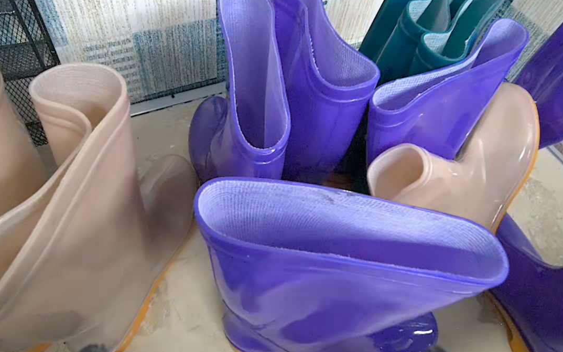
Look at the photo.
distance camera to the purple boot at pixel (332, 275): 0.184 m
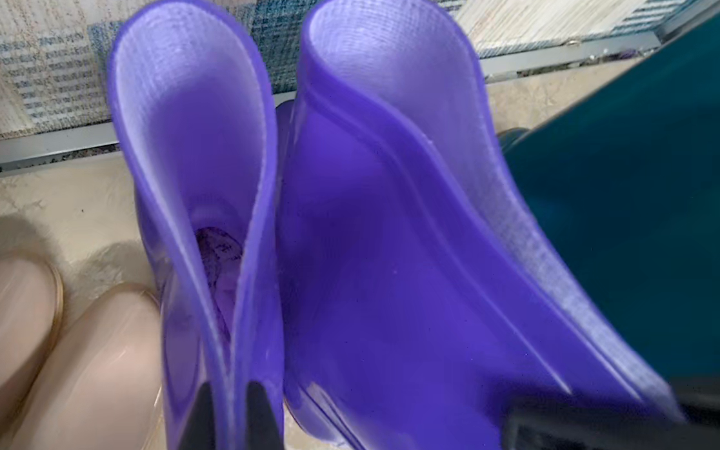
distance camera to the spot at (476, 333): 0.124 m
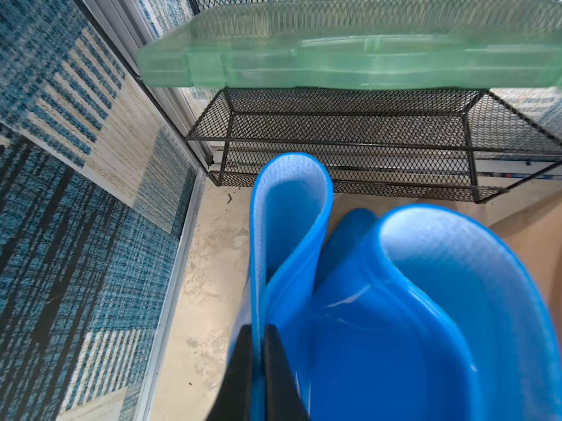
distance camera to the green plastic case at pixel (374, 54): 0.114 m
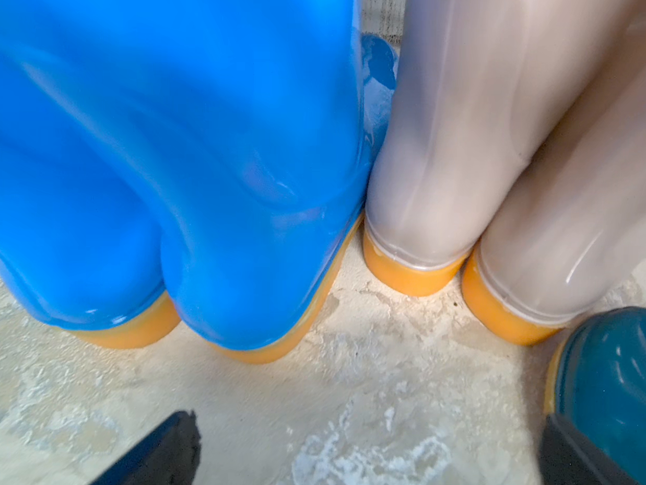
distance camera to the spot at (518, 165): 0.124 m
